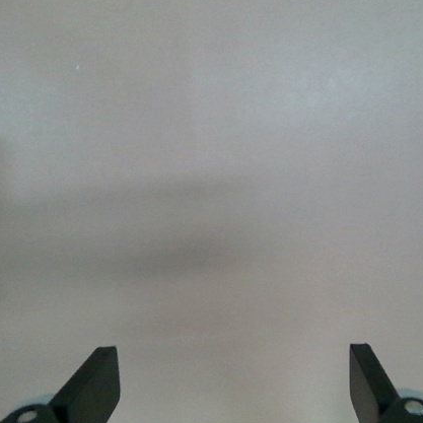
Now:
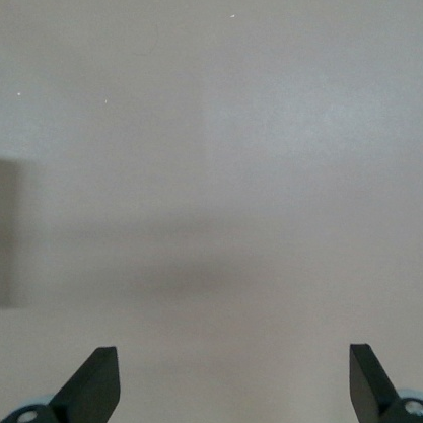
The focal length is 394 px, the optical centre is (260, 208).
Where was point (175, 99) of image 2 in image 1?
[158, 64]
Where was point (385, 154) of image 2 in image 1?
[398, 125]
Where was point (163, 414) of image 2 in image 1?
[157, 408]
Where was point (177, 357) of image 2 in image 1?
[169, 350]
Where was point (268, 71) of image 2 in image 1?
[263, 29]
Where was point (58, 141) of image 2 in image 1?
[25, 114]
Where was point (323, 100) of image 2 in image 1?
[327, 63]
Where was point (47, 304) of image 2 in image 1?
[24, 296]
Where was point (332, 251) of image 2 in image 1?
[337, 234]
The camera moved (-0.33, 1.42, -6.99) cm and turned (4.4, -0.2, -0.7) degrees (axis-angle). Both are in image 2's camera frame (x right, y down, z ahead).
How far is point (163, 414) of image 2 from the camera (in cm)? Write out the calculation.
Same point in image 1: (157, 408)
Lens distortion: small
Corrected for the turn = (157, 408) rotated by (-4.4, 0.2, 0.7) degrees = (151, 446)
Shift in y = 446 - 414 = 32 px
Pixels from centre = 446 - 208 = 238 px
Depth = (focal length × move down - pixels from centre × move ahead) / shift = (394 × 1.42 - 238 × (-6.99)) / 32 = (559.48 - (-1663.62)) / 32 = 2223.1 / 32 = 69.5 cm
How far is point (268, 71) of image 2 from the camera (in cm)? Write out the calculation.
Same point in image 1: (263, 29)
Lens distortion: small
Corrected for the turn = (263, 29) rotated by (-4.4, 0.2, 0.7) degrees = (266, 64)
Shift in y = 64 - 71 = -7 px, too small to triangulate
Estimated depth ≈ 62.2 cm
